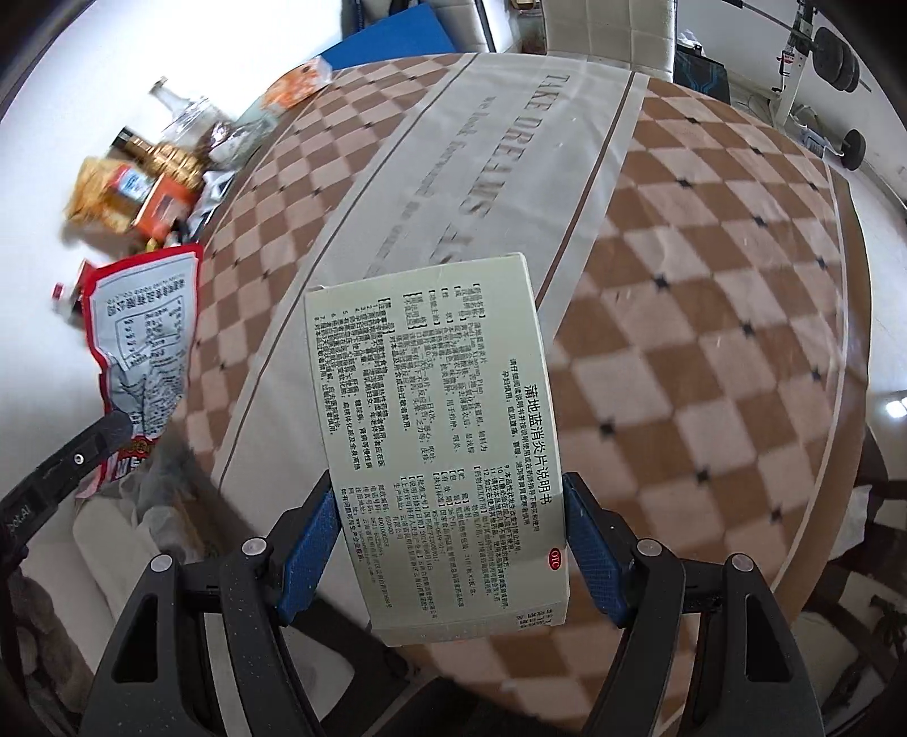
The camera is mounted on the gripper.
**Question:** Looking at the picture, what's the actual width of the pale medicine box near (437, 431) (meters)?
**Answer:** 0.069 meters

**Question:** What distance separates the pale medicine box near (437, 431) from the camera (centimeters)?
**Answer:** 10.1 centimeters

